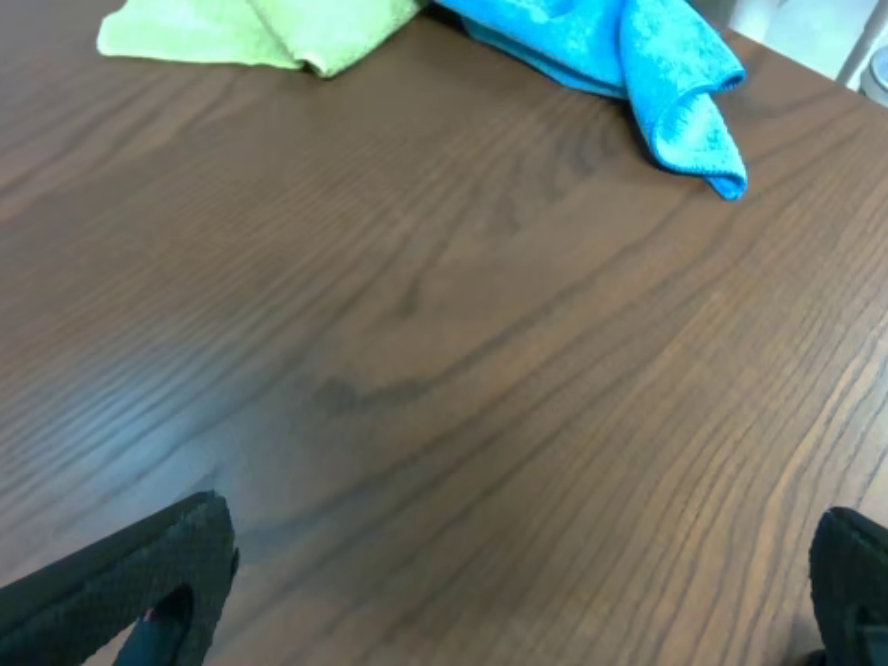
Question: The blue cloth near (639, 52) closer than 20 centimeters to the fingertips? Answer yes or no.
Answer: no

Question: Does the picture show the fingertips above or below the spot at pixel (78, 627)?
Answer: The fingertips appear above the spot at pixel (78, 627) in the picture.

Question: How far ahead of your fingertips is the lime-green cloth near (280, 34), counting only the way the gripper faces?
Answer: The lime-green cloth near (280, 34) is 33.0 centimeters ahead.

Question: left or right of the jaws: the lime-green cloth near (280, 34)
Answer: Easy: left.

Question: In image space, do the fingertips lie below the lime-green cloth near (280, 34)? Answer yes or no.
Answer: Yes.

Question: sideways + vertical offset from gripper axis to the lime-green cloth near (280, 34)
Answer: Move the gripper 14.7 centimeters left and 8.5 centimeters up.

